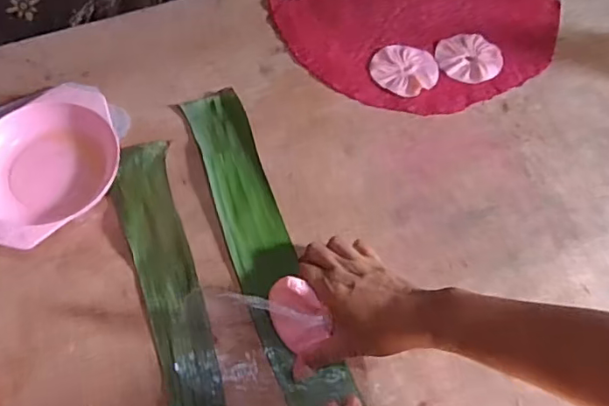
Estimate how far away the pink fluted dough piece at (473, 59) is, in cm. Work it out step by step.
Opposite edges: (434, 59), (503, 59)
Real span: about 8.2 cm
Span in pixels = 503 - 434 = 69 px
Focal length: about 560 px
Depth = focal length * real span / span in pixels = 560 * 8.2 / 69 = 66.6 cm
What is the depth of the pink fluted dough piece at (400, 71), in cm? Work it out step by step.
Opposite edges: (368, 71), (439, 71)
Real span: about 8.4 cm
Span in pixels = 439 - 368 = 71 px
Depth = focal length * real span / span in pixels = 560 * 8.4 / 71 = 66.3 cm
